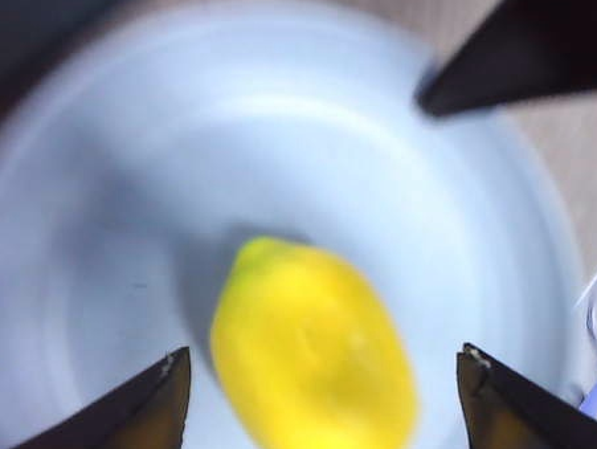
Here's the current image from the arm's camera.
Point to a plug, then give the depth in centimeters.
not in the image
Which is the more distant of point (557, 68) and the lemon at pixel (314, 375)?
lemon at pixel (314, 375)
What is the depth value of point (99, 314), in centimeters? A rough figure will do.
24
